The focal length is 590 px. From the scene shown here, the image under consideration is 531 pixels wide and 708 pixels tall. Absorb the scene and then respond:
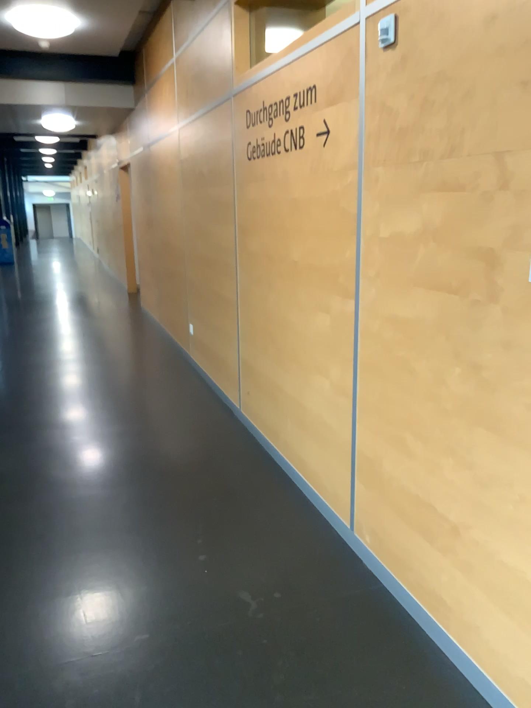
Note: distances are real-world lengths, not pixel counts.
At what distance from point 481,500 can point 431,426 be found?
29 cm

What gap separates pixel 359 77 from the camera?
212cm

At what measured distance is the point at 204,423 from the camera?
4.03 m

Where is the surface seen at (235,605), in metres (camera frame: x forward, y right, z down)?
(2.17, -0.11, 0.95)

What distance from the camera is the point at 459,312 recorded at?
1.71 metres

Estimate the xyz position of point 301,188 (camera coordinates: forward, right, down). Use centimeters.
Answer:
(272, 17, -73)

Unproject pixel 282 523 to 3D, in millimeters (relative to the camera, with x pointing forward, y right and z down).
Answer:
(2734, 82, 815)

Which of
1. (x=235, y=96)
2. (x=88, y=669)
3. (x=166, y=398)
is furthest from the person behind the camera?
(x=166, y=398)

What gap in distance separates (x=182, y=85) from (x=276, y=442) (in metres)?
3.08

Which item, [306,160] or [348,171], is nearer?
[348,171]

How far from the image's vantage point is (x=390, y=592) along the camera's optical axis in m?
2.21

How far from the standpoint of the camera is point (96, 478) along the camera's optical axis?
10.5ft

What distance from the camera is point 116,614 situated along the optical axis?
2.14m

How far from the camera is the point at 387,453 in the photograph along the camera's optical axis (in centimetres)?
219

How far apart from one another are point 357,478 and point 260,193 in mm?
1651

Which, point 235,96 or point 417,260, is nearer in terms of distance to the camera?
point 417,260

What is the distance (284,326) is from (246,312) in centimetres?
67

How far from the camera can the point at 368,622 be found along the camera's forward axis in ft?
6.80

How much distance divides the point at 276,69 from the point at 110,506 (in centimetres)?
224

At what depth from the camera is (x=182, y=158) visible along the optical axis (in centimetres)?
493

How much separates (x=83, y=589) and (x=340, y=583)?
39.0 inches

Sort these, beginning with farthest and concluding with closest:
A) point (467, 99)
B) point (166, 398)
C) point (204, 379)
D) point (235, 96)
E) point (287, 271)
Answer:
point (204, 379), point (166, 398), point (235, 96), point (287, 271), point (467, 99)

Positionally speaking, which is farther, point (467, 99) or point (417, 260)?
point (417, 260)
